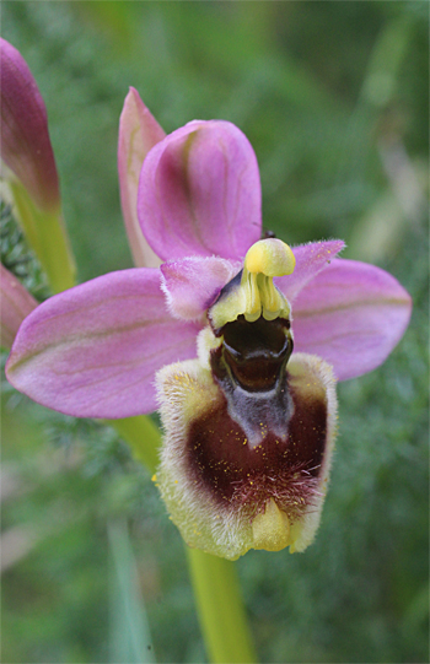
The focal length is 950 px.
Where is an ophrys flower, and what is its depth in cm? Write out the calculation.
Pixel: (218, 345)
Edge pixels: (140, 102), (269, 548)
Size in pixels = √((269 - 140)² + (548 - 102)²) = 464 px
Real size ≈ 2.9 cm
Depth = focal length × real size / size in pixels = 950 × 2.9 / 464 = 5.9 cm
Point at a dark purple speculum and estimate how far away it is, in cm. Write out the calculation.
Pixel: (259, 425)
Edge pixels: (254, 322), (262, 508)
Size in pixels = √((262 - 254)² + (508 - 322)²) = 186 px
Real size ≈ 1.1 cm
Depth = focal length × real size / size in pixels = 950 × 1.1 / 186 = 5.6 cm
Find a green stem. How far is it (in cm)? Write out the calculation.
Pixel: (203, 567)
Edge pixels: (132, 417), (242, 663)
Size in pixels = √((242 - 132)² + (663 - 417)²) = 269 px
Real size ≈ 1.9 cm
Depth = focal length × real size / size in pixels = 950 × 1.9 / 269 = 6.7 cm
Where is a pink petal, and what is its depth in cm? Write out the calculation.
Pixel: (100, 347)
Edge pixels: (11, 382), (191, 323)
Size in pixels = √((191 - 11)² + (382 - 323)²) = 189 px
Real size ≈ 1.2 cm
Depth = focal length × real size / size in pixels = 950 × 1.2 / 189 = 6.0 cm
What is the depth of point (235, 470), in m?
0.055
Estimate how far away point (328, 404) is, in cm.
5.8
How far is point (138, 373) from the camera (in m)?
0.061
